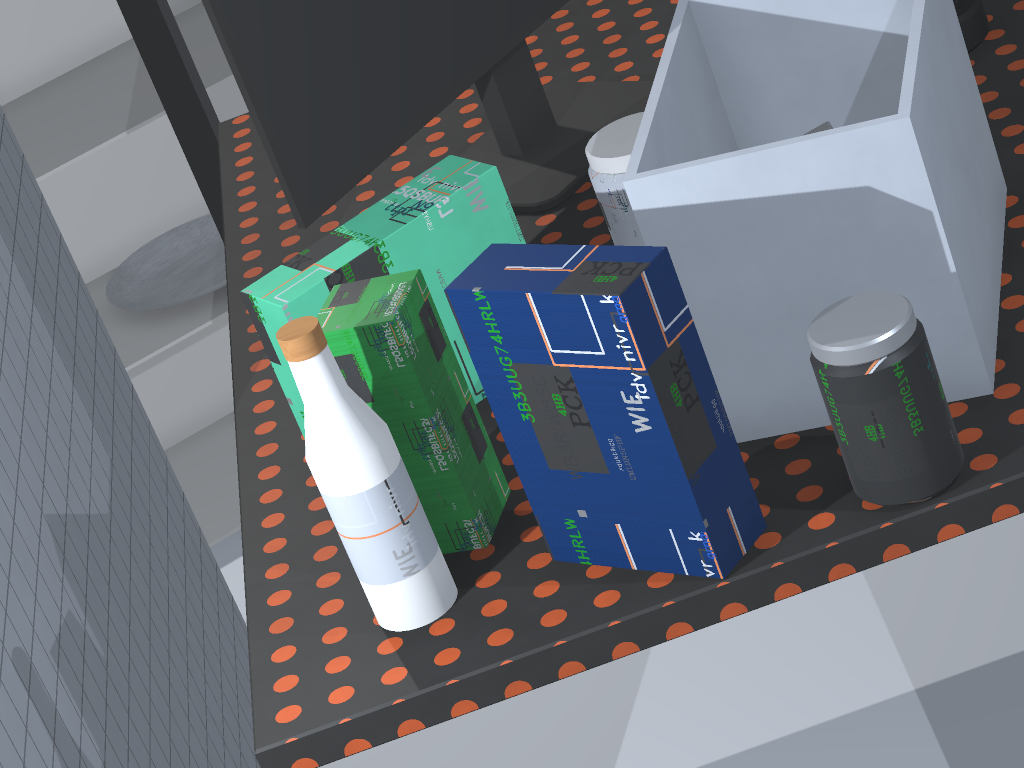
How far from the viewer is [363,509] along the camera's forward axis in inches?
74.21

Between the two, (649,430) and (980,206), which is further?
(980,206)

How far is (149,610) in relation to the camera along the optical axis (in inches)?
105.96

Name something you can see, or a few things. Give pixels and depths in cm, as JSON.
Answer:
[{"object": "bottle", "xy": [366, 489], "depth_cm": 187.9}, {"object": "box", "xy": [608, 406], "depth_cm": 181.8}]

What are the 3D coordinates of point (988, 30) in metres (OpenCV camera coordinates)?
(0.414, -0.307, 2.434)

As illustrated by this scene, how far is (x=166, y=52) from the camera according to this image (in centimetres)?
323.0

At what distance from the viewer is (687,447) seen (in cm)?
181.4

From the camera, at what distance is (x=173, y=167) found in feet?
12.668

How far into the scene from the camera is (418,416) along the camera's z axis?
1.941 m

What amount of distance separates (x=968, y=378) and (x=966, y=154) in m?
0.189

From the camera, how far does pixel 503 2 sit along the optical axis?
2483 mm

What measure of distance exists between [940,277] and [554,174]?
0.639 m

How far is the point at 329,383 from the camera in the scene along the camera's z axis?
73.15 inches

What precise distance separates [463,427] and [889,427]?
324mm

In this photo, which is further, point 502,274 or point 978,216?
point 978,216

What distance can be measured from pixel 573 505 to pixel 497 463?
0.478ft

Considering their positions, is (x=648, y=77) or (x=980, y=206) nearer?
(x=980, y=206)

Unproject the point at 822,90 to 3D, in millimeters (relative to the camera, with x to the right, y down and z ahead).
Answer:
(239, -226, 2160)
